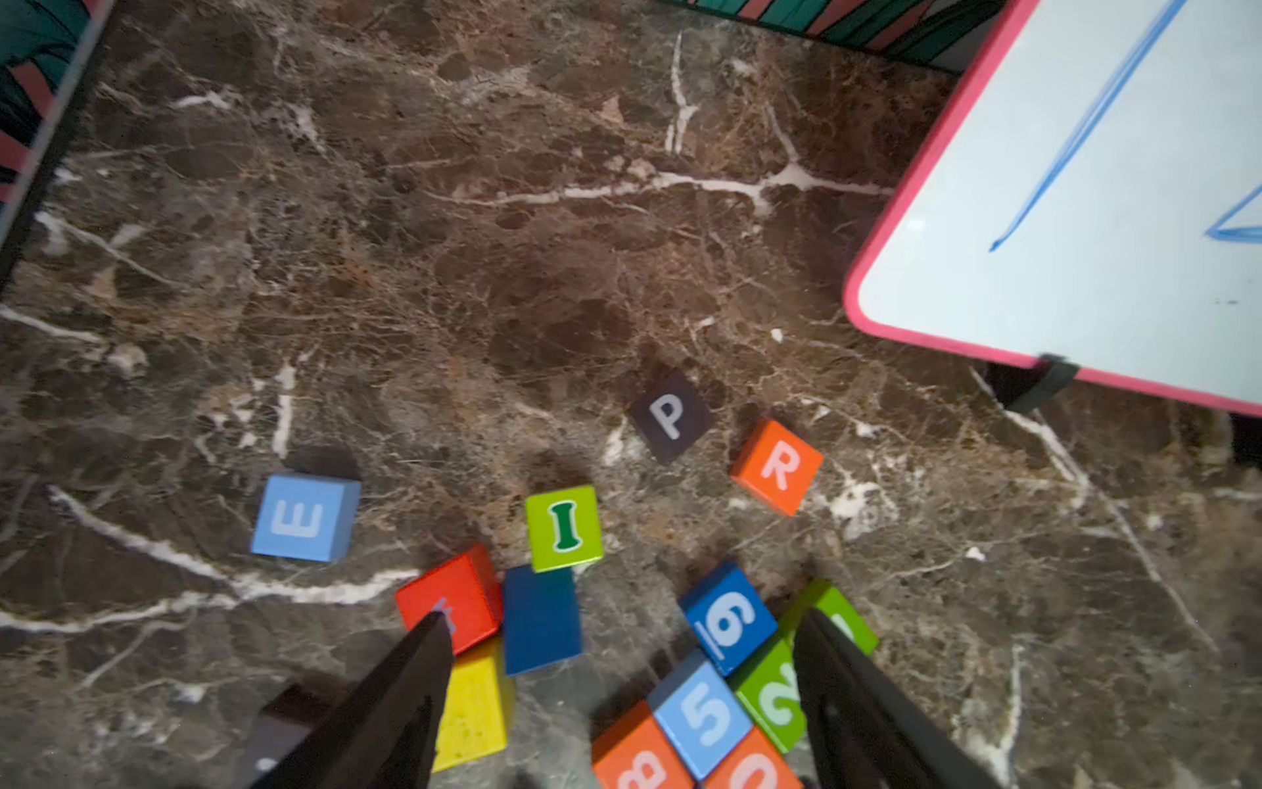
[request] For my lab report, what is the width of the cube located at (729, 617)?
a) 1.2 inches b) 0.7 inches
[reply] a) 1.2 inches
